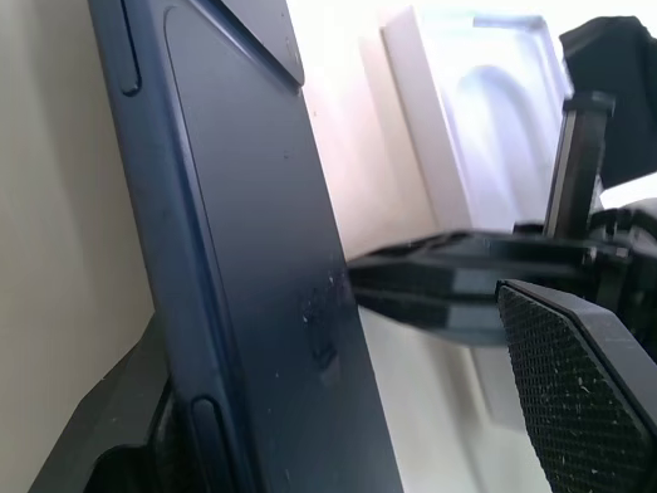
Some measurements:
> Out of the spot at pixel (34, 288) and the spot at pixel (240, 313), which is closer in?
the spot at pixel (240, 313)
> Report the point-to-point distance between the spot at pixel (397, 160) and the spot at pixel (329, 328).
approximately 12.1 centimeters
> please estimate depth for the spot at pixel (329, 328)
approximately 11.5 centimeters
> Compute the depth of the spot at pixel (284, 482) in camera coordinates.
approximately 6.9 centimeters
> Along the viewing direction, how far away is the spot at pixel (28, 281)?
approximately 8.9 centimeters
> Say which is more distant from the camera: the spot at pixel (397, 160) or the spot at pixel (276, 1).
the spot at pixel (397, 160)
